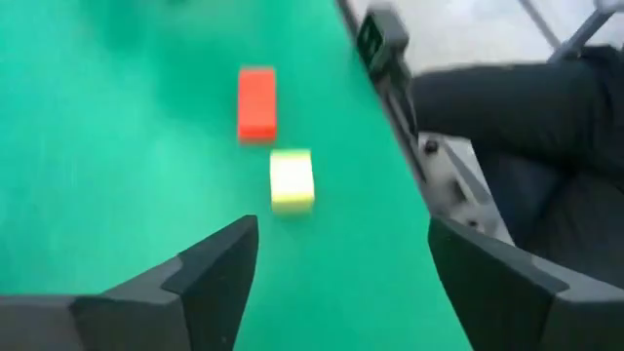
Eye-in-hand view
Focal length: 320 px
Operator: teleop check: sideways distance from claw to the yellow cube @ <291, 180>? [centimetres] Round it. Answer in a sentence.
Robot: My estimate is 3 centimetres to the left.
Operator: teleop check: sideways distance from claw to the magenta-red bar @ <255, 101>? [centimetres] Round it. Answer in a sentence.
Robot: My estimate is 6 centimetres to the left.
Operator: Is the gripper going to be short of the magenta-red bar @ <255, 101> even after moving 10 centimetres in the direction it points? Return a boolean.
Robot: true
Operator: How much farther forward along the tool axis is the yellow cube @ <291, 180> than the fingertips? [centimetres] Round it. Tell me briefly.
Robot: 12 centimetres more.
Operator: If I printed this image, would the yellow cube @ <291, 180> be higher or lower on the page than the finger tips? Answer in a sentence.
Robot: In the image, the yellow cube @ <291, 180> appears higher than the finger tips.
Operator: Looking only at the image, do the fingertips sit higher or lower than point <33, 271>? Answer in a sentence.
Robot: The fingertips are higher in the image.
